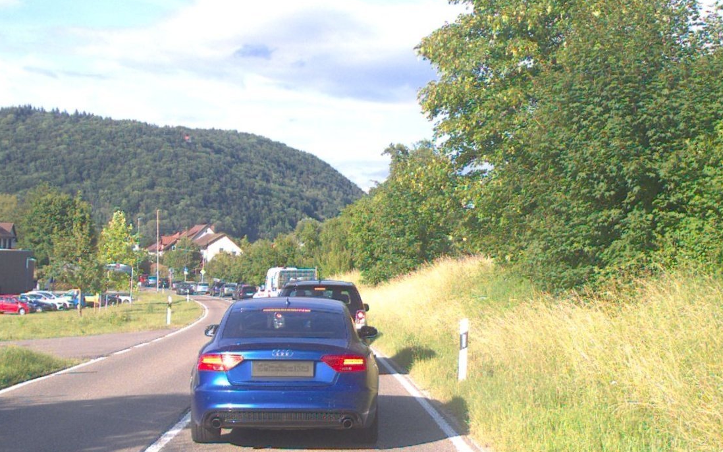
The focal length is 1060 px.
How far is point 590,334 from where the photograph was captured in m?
15.4

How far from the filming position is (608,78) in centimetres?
2337

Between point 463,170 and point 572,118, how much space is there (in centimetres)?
1080

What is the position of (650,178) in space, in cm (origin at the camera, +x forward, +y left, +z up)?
(2399, -655, 101)

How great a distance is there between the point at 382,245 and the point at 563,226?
4091cm

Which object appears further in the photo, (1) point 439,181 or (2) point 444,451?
(1) point 439,181

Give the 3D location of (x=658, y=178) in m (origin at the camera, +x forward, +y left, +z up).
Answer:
(23.61, -6.61, 1.01)

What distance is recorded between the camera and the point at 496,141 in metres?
33.7

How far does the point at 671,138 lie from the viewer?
2341cm

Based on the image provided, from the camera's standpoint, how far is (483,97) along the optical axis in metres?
29.7

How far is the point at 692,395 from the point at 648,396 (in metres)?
0.66

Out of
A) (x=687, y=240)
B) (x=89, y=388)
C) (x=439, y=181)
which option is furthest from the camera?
(x=439, y=181)

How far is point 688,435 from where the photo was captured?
9310 millimetres

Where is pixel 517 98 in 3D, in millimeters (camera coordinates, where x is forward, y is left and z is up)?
(30948, -4539, 3517)

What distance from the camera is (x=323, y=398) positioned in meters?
9.44

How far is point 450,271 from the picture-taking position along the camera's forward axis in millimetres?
53836

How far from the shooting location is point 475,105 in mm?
30733

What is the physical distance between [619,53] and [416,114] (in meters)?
10.4

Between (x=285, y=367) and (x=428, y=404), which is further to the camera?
(x=428, y=404)

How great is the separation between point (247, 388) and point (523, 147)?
2106 centimetres

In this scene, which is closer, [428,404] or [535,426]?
[535,426]

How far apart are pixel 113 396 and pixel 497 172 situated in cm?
1753

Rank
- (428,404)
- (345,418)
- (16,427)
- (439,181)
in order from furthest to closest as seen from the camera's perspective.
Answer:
(439,181) > (428,404) > (16,427) > (345,418)
